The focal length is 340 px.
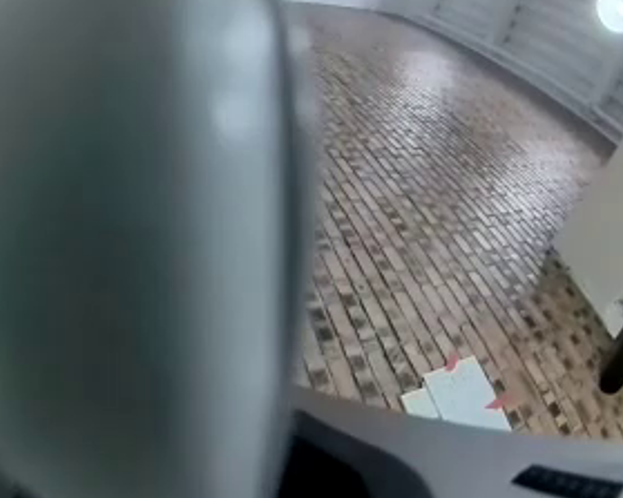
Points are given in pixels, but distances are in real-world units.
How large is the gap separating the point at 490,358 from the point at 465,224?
630mm

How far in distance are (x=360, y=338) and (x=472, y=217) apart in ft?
2.912

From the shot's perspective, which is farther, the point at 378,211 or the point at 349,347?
the point at 378,211

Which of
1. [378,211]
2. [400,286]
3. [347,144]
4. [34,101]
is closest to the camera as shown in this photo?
[34,101]

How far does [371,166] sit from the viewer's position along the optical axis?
5.381ft

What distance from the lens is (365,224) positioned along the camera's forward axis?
134.1 centimetres

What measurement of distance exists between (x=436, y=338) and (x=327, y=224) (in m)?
0.542

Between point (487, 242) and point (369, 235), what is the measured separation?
55.8 cm

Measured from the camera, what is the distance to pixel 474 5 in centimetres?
483.8

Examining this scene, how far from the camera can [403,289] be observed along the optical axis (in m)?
1.164

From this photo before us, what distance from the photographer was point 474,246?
1409mm

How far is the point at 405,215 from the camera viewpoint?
1436 mm

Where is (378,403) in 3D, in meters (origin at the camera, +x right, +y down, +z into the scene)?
(0.186, 0.401, 0.884)

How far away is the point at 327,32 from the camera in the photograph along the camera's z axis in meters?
3.479

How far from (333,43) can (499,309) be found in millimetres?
3036

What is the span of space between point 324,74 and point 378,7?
4.281 m

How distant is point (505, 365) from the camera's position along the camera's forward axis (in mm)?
1059

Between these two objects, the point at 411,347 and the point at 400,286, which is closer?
the point at 411,347

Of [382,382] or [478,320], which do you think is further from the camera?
[478,320]

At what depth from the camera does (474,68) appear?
3750mm

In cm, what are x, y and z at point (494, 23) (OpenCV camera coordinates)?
(311.2, -339.4, 465.9)

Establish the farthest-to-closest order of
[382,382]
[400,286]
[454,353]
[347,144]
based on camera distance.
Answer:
[347,144]
[400,286]
[454,353]
[382,382]

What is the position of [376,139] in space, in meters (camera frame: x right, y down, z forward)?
(0.369, -0.589, 1.838)
